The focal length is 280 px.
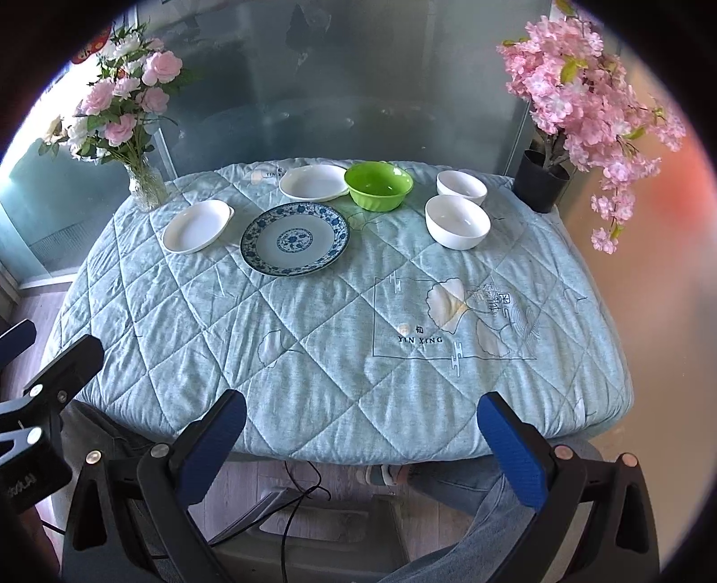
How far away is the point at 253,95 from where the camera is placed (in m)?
0.52

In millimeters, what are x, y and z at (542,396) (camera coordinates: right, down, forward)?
(245, 115, 298)

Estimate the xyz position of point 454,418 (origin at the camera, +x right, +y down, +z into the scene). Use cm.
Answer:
(10.9, 12.6, 29.0)

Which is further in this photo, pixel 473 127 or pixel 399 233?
pixel 473 127

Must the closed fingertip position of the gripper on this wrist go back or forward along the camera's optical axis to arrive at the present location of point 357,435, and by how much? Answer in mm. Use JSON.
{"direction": "forward", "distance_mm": 152}

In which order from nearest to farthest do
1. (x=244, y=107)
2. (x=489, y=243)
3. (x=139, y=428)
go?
(x=139, y=428) < (x=489, y=243) < (x=244, y=107)

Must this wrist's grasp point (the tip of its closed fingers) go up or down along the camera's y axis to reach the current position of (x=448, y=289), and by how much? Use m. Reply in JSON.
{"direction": "up", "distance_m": 0.068}

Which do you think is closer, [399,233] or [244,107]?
[399,233]

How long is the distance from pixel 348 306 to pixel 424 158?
0.58 meters

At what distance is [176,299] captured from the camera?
0.37 m

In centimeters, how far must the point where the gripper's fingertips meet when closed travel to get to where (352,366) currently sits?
19.9

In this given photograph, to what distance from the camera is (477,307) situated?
37.1 centimetres

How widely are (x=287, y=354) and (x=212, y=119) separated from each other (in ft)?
2.35

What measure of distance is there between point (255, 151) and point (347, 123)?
28.5 centimetres

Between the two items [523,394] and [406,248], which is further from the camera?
[406,248]

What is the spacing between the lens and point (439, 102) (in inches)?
21.31

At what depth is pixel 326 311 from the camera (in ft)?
1.20

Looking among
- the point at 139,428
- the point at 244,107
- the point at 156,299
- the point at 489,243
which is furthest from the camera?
the point at 244,107

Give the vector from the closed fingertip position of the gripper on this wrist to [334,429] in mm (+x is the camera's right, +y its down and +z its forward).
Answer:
(-31, 95, 156)

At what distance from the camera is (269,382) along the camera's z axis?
0.31m

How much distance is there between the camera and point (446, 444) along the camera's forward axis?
0.28m

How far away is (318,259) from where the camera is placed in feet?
1.34

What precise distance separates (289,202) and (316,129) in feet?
1.12

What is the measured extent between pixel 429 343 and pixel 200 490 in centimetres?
31.3

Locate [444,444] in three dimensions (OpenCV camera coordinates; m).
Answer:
(0.095, 0.151, 0.276)

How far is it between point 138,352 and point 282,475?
1.780 feet

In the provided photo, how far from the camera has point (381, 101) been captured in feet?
1.83
